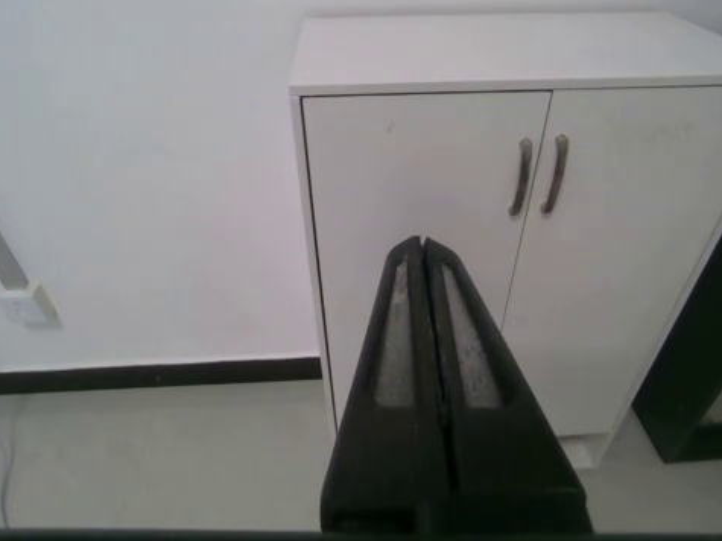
Camera distance of point (x=129, y=456), in cm? Just the number.
=> 99.3
Point (x=12, y=53) — depth, in cm? Just the number.
=> 67.7
What is the distance between point (x=617, y=149) and point (x=12, y=53), measured point to point, in cm? Just the number.
=> 76.1
I'd like to know which is nearer the camera: point (x=82, y=105) or point (x=560, y=49).
=> point (x=560, y=49)
distance from camera to point (x=8, y=183), in cm? Just the number.
=> 79.2
how about point (x=345, y=318), is it farther than 100 cm from the camera
Reply YES or NO.
=> NO
